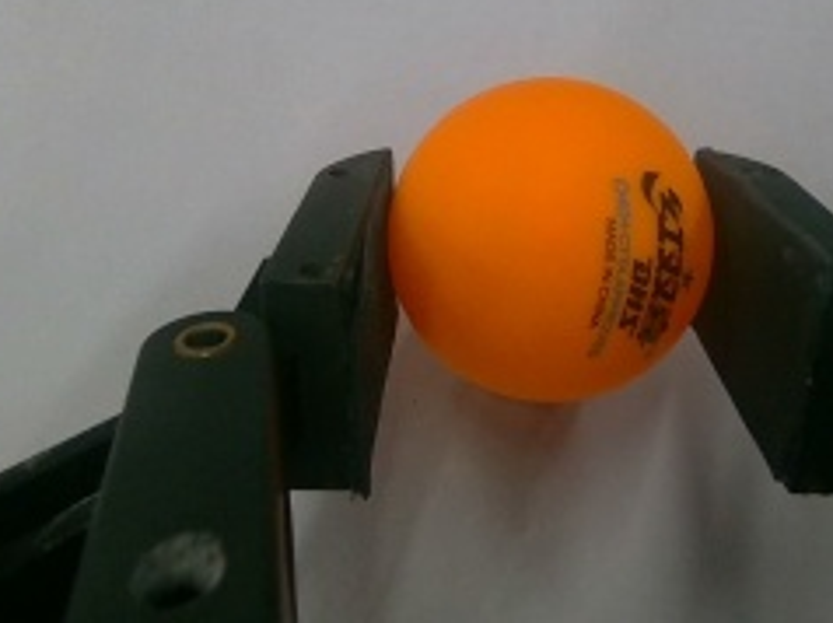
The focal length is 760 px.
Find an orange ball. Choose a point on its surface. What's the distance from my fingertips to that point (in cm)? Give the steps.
Where the fingertips would meet: at (533, 216), depth ≈ 11.2 cm
Orange ball: at (551, 215), depth ≈ 7.5 cm
Forward = object depth - fingertip depth = 7.5 - 11.2 = -3.7 cm
Right of the fingertips ≈ -0.1 cm
Down from the fingertips ≈ -0.1 cm
Straight-line distance = sqrt(forward^2 + right^2 + down^2) = sqrt((-3.7)^2 + (-0.1)^2 + (-0.1)^2) = 3.7 cm
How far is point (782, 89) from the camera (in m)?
0.150
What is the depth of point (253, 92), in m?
0.137
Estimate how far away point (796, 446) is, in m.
0.077
